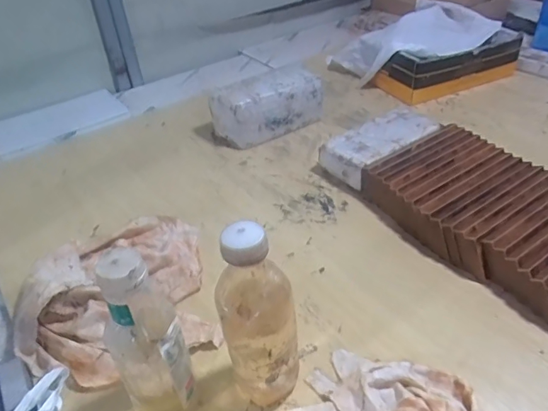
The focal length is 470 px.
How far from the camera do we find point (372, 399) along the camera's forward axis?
0.47m

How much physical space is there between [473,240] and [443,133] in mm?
260

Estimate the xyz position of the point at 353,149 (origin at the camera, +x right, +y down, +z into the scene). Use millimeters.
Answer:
(134, -94, 792)

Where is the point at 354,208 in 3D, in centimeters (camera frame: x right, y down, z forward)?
(13.1, 0.5, 75.8)

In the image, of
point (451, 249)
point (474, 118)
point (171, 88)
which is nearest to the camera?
point (451, 249)

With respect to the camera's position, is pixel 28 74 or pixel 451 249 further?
pixel 28 74

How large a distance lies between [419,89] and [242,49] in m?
0.66

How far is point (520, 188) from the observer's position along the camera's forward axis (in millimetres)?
669

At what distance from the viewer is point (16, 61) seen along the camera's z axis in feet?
3.67

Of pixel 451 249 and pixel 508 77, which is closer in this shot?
pixel 451 249

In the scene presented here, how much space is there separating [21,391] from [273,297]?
308mm

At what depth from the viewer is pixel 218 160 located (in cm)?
89.9

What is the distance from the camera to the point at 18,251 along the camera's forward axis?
2.414 ft

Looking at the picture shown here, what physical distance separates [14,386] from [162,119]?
665mm

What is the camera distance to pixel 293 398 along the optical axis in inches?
19.61

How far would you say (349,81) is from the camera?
1.21 m

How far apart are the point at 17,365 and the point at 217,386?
230 millimetres

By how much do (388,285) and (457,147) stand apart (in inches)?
11.48

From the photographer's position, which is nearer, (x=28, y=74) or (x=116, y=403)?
(x=116, y=403)

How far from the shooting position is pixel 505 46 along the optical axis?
3.594ft

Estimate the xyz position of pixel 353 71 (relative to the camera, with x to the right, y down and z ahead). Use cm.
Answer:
(20.7, -35.0, 122.5)

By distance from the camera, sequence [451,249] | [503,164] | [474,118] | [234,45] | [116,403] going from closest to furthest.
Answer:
[116,403]
[451,249]
[503,164]
[474,118]
[234,45]

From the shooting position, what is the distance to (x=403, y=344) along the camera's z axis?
1.774 ft
